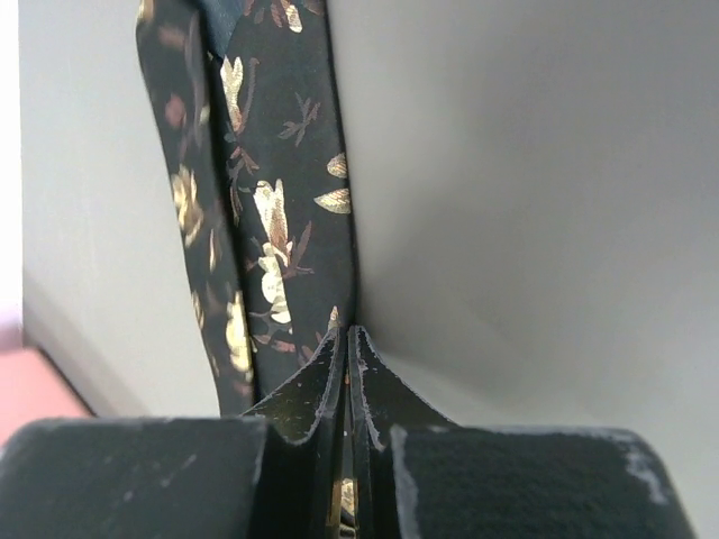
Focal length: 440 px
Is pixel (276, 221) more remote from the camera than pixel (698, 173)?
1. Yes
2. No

1

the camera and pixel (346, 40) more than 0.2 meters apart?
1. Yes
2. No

2

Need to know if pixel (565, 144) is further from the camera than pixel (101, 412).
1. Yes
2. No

2

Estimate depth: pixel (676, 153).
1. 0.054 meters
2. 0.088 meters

2

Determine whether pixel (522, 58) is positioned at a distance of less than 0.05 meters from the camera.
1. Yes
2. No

2

